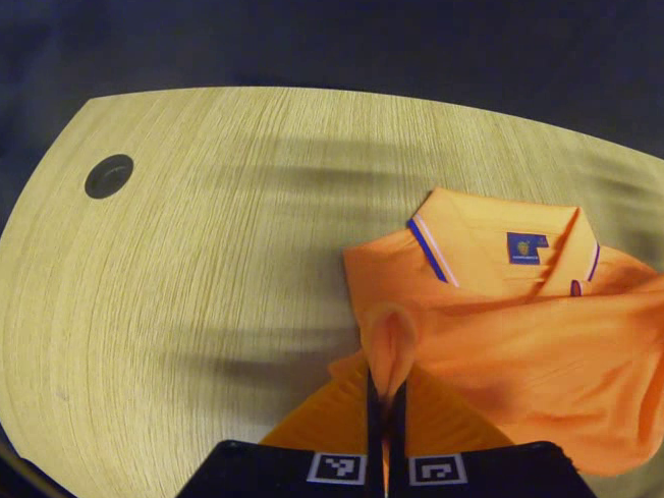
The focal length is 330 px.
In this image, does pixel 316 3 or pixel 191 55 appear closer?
pixel 316 3

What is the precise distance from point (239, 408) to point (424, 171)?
0.833 feet

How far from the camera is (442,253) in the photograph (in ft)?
0.727

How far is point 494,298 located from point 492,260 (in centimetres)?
3.5

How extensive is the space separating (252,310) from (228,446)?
0.460ft

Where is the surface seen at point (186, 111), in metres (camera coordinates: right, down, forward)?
(-0.167, -0.164, 0.303)

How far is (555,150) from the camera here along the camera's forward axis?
28.8 centimetres

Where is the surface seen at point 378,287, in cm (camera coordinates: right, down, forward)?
(3.1, 3.0, 21.5)

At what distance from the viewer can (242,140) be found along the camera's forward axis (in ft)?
0.927

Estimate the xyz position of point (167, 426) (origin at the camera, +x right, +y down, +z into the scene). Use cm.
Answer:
(-11.7, 13.4, 16.7)

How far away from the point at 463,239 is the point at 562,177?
0.167 meters

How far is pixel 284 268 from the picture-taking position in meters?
0.225

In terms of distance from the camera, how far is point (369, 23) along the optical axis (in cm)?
21.7

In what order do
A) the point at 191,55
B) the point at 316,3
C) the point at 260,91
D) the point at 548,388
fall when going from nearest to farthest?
the point at 548,388 < the point at 316,3 < the point at 191,55 < the point at 260,91

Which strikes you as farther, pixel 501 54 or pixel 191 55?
pixel 191 55

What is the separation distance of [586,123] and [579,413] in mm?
360

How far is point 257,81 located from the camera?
0.299m

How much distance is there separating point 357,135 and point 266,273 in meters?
0.167

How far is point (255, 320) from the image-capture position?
0.207 meters

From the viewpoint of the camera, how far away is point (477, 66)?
24.1 centimetres

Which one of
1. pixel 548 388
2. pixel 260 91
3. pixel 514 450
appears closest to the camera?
pixel 514 450

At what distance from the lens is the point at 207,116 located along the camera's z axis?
299mm

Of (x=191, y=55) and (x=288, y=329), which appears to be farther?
(x=191, y=55)
